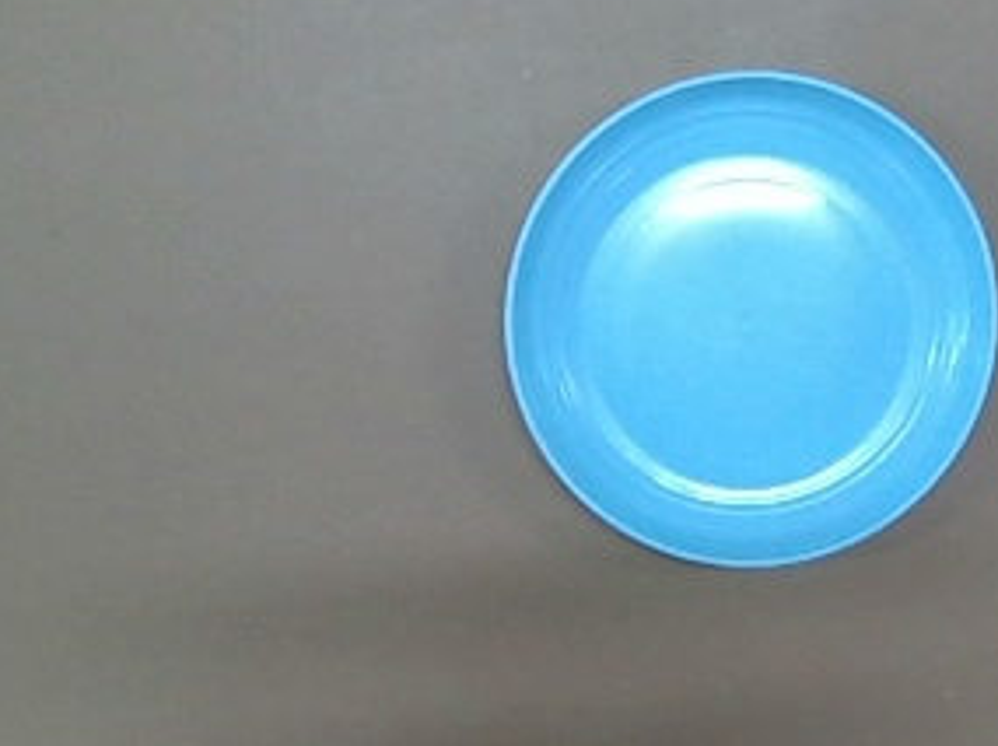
From where this photo was taken, how far away is the blue plate (cm)? No need to be exact.

Roughly 56 cm

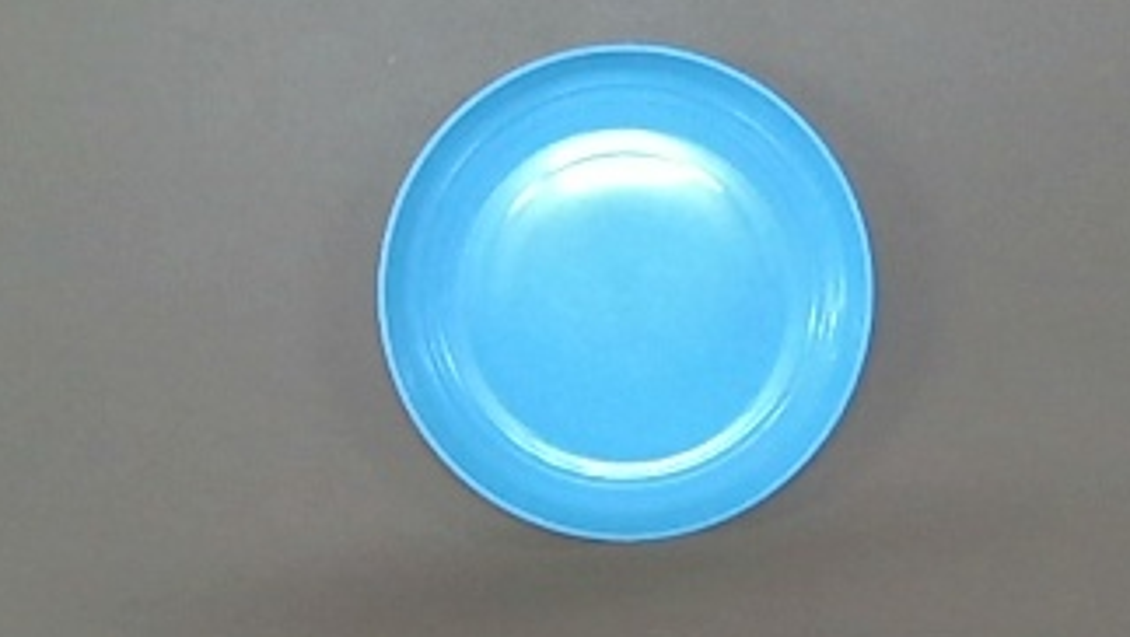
From where this photo was taken, how far away is the blue plate (cm)? No need to be exact.

Roughly 56 cm

